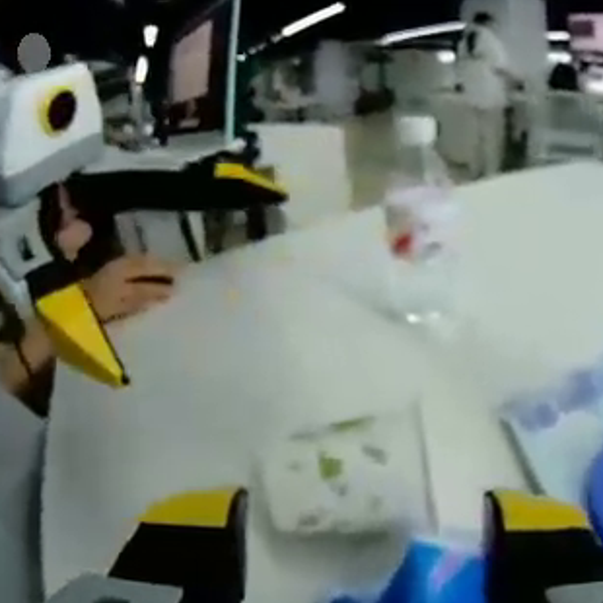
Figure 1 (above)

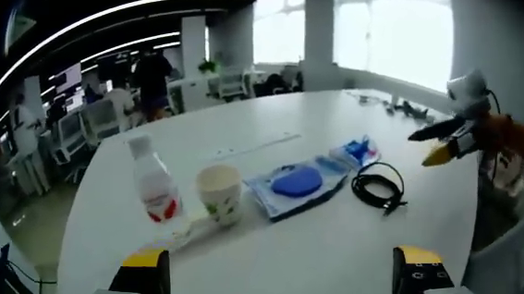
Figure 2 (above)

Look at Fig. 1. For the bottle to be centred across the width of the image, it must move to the left.
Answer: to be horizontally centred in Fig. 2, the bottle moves right.
